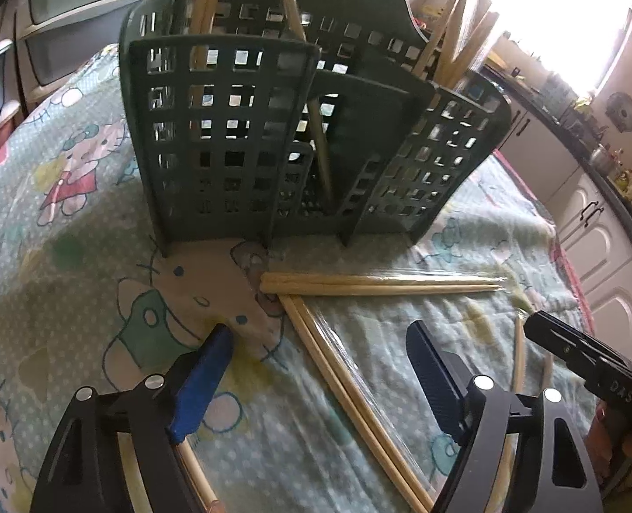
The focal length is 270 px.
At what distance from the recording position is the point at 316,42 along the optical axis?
117 millimetres

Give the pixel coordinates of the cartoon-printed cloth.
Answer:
(53, 244)

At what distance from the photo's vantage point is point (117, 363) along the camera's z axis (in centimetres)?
8.8

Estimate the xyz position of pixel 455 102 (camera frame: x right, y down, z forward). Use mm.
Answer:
(62, -69, 95)

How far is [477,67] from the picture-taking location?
0.116 meters

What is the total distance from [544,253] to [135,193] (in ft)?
1.438

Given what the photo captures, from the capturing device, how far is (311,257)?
152mm

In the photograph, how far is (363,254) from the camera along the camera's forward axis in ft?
0.541

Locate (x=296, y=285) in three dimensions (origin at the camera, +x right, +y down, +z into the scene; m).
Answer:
(-0.010, 0.014, 0.133)

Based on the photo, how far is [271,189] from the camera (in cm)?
12.1

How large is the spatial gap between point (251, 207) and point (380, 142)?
6.8cm

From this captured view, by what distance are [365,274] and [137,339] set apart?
12.6 centimetres

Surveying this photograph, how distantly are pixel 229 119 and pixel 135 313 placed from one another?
0.095 meters

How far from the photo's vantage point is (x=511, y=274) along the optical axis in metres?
0.209

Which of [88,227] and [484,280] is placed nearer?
[88,227]

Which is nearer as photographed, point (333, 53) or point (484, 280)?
point (333, 53)

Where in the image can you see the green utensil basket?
(228, 148)

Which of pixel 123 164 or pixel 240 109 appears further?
pixel 123 164

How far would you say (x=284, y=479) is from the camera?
84mm
